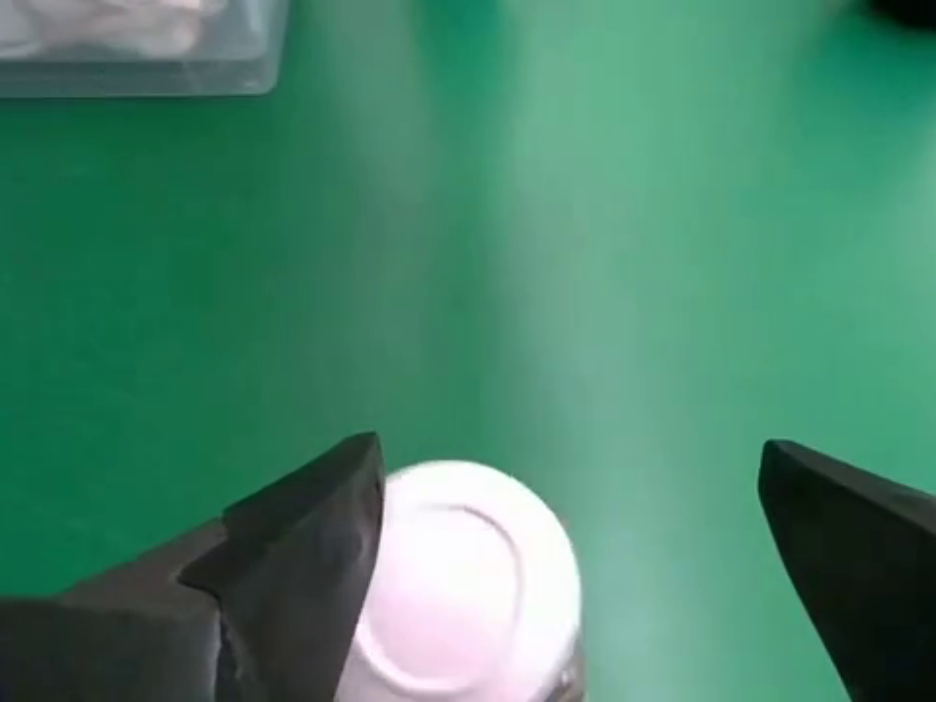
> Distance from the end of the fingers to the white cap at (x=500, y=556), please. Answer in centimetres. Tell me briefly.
The distance from the fingertips to the white cap at (x=500, y=556) is 2.2 centimeters.
